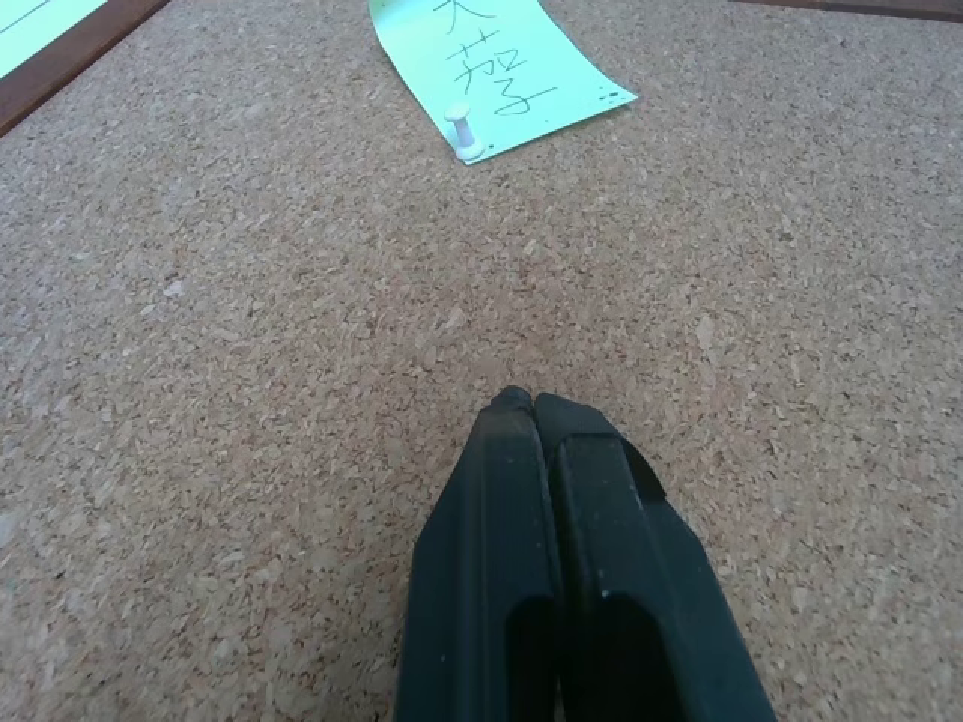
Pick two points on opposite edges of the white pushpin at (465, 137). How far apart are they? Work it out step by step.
Actual size ~ 1.3 cm
Edges: (453, 106), (473, 158)
Size in the image = sqrt((473 - 453)**2 + (158 - 106)**2) = 56 px
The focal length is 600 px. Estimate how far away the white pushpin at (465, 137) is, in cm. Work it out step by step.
Distance = focal length * actual size / size in the image = 600 * 1.3 / 56 = 13.9 cm
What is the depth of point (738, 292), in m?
0.122
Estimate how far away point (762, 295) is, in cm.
12.1
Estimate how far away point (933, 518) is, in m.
0.094
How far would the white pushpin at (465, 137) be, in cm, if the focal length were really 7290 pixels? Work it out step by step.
Distance = focal length * actual size / size in the image = 7290 * 1.3 / 56 = 169.2 cm
